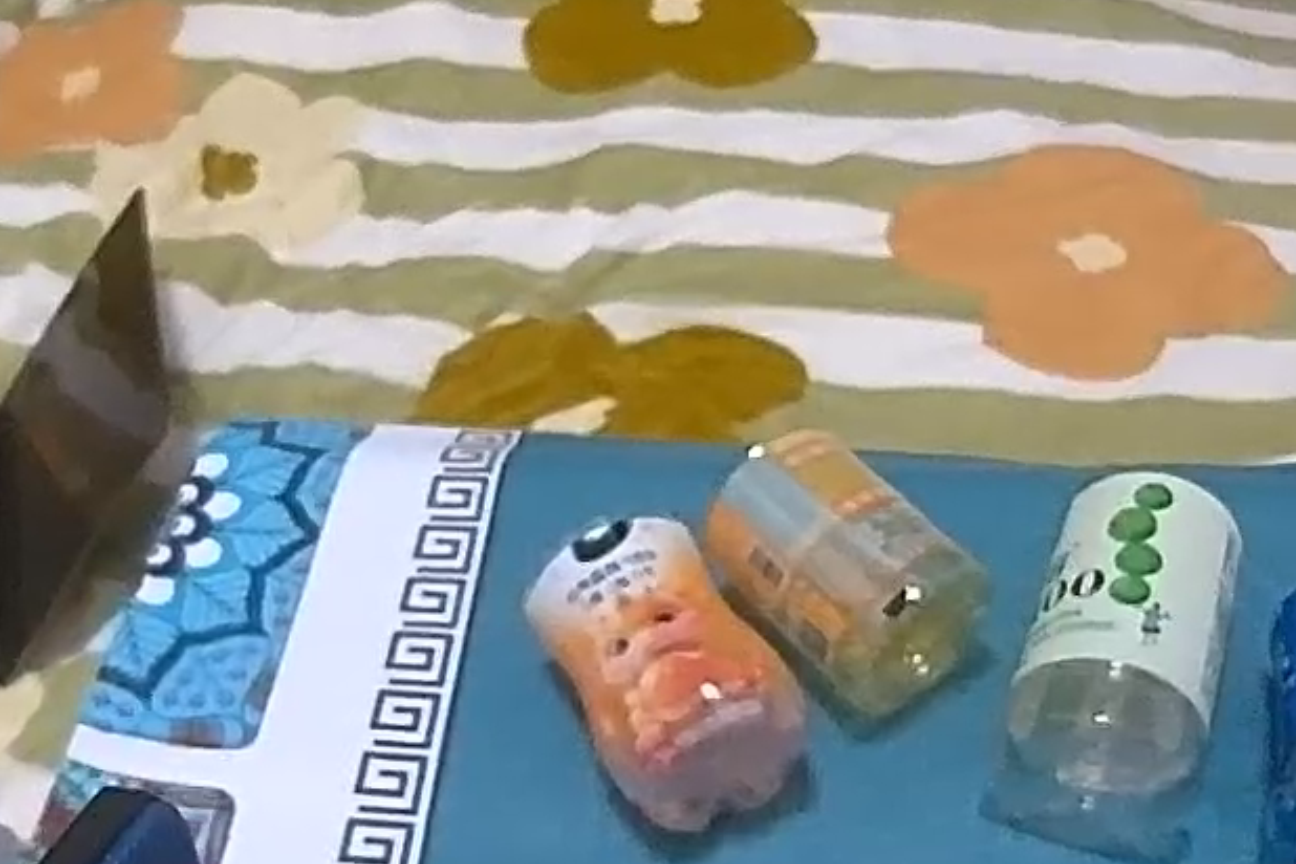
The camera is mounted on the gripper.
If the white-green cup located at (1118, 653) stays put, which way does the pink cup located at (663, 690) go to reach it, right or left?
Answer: Right
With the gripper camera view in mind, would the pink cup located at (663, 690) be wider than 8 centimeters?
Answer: No
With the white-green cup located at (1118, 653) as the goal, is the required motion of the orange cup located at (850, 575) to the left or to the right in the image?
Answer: Right
